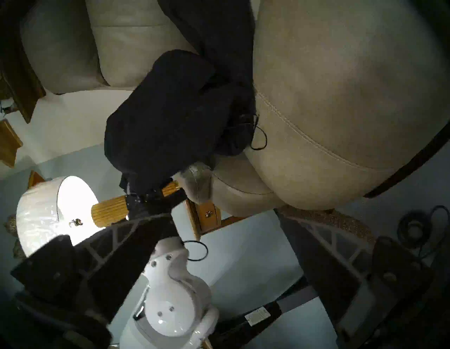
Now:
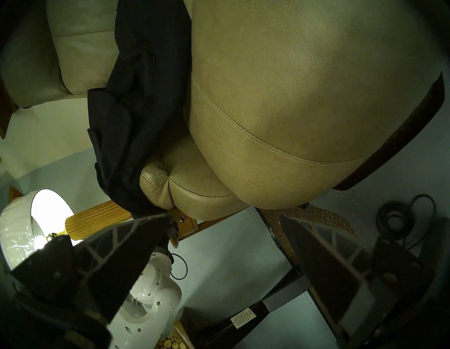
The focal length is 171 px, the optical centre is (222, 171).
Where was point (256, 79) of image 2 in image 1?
[325, 89]
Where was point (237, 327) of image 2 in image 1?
[251, 325]
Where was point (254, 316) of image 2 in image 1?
[269, 315]
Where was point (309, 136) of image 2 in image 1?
[363, 143]
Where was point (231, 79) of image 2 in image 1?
[298, 86]
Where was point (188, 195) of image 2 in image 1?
[229, 190]
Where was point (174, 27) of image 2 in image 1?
[237, 31]
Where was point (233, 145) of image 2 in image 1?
[286, 146]
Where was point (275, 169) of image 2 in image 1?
[325, 171]
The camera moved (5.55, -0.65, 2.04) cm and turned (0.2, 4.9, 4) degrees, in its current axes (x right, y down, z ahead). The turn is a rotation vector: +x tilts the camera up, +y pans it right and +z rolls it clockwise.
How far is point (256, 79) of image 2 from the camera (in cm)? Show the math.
Match in image 1: (325, 89)
Lens distortion: too large to triangulate
Depth by eye ≈ 15.4 cm
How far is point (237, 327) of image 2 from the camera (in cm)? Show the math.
Match in image 1: (251, 325)
Lens distortion: too large to triangulate
Depth by eye ≈ 64.2 cm
